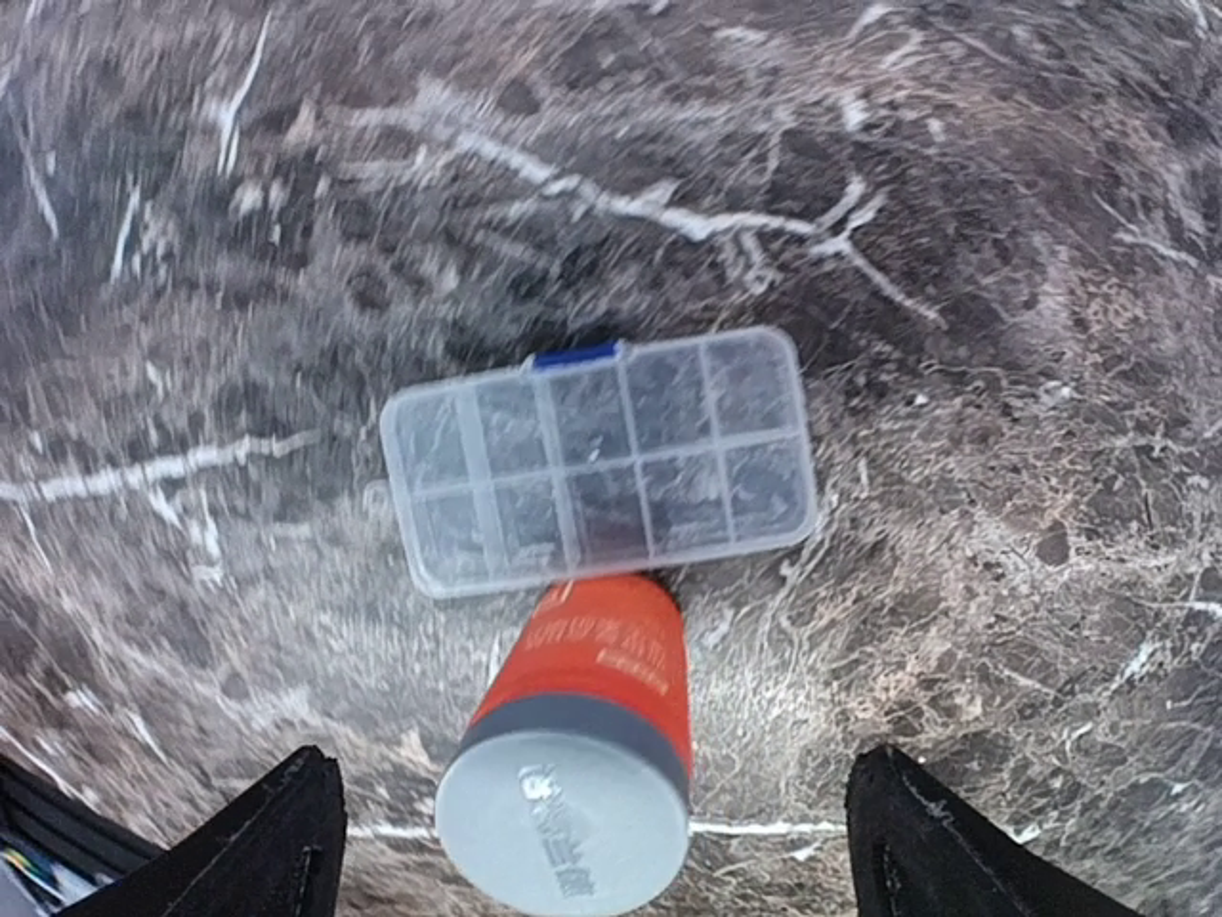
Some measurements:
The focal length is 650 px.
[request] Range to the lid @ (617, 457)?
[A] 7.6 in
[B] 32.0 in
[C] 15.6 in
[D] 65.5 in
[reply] [A]
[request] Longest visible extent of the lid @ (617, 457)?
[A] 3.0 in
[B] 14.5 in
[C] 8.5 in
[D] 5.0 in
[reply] [D]
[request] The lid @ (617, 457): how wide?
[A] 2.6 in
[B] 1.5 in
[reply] [A]
